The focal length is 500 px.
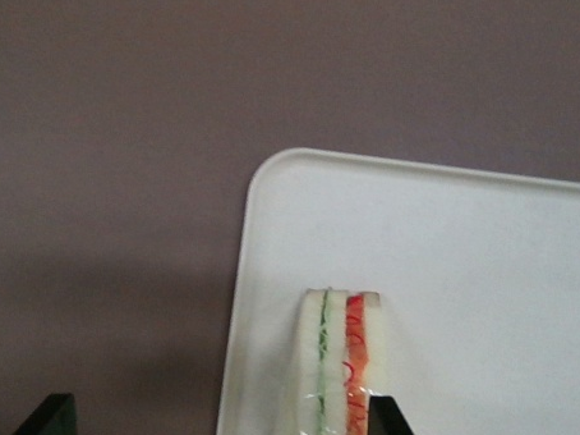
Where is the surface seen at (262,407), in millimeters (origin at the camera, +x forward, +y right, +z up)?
(323, -18, -126)

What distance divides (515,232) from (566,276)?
0.04 metres

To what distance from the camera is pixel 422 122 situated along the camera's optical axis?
33.4cm

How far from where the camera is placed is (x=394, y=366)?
0.33 meters

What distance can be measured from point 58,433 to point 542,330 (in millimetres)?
302

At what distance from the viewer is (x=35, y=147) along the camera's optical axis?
332mm

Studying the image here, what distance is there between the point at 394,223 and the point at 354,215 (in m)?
0.03

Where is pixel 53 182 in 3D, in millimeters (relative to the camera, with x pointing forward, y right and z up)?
(332, -162, 24)

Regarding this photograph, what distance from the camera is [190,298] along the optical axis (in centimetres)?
32.9

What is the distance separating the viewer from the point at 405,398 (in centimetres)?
32.4

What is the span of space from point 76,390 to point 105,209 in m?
0.13

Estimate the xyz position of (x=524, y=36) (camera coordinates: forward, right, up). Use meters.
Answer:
(0.337, 0.153, 0.118)

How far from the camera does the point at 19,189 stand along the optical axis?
33.1 centimetres

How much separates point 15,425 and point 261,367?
0.578ft

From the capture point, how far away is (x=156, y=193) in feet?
1.09

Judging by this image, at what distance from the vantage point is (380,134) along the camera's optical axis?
33.3cm

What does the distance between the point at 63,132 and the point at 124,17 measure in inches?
3.49

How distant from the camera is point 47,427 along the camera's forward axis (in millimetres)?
122
